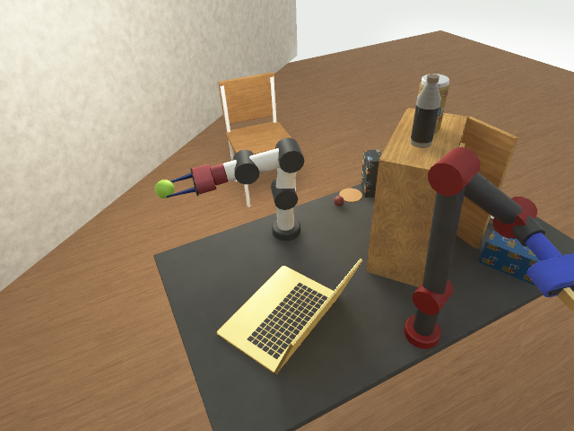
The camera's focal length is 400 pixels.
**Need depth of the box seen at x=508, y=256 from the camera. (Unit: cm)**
129 centimeters.

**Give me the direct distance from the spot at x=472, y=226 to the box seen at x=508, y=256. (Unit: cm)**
16 centimeters.

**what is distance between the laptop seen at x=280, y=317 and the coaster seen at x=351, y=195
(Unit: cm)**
68 centimeters.

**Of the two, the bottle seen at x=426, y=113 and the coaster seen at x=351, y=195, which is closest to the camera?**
The bottle.

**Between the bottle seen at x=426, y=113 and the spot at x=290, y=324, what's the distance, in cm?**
71 centimeters.

